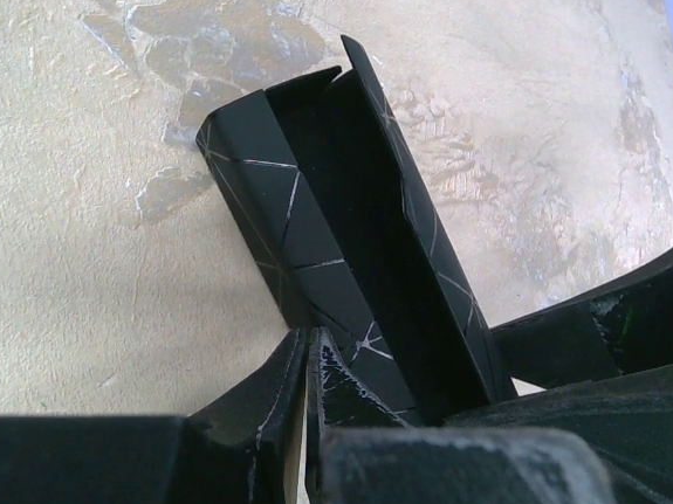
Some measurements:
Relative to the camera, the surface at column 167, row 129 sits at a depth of 16 centimeters.
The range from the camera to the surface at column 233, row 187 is 15 centimeters.
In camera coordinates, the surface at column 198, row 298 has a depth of 16 centimeters.
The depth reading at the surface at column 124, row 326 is 14 centimeters.
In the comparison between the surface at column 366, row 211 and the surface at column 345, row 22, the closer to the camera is the surface at column 366, row 211.
